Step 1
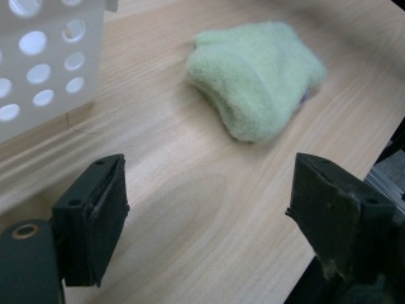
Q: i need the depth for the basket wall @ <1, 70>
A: It's roughly 3.5 inches from the lens.
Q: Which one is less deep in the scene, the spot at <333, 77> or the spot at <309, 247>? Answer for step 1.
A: Going with the spot at <309, 247>.
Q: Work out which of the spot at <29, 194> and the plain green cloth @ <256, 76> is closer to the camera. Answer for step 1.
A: The spot at <29, 194> is the nearer one.
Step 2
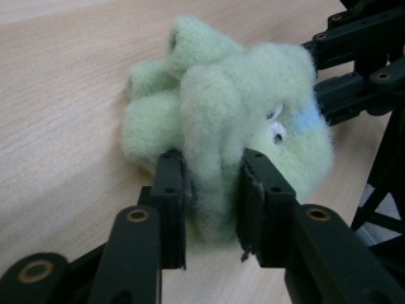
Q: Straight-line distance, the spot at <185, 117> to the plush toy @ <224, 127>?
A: The distance is about 0.5 inches.
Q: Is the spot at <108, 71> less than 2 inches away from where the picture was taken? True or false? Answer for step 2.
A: False
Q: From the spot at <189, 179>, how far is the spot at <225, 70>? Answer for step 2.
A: Just about 1.5 inches.
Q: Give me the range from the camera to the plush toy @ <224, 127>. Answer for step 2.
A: 3.3 inches or so.
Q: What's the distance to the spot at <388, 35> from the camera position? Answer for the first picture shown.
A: Roughly 12.3 inches from the viewpoint.
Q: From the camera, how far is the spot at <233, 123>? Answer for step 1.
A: 6.1 inches or so.
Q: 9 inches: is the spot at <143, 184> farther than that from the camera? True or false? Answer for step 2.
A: False
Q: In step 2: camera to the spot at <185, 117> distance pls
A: 3.3 inches from the camera.
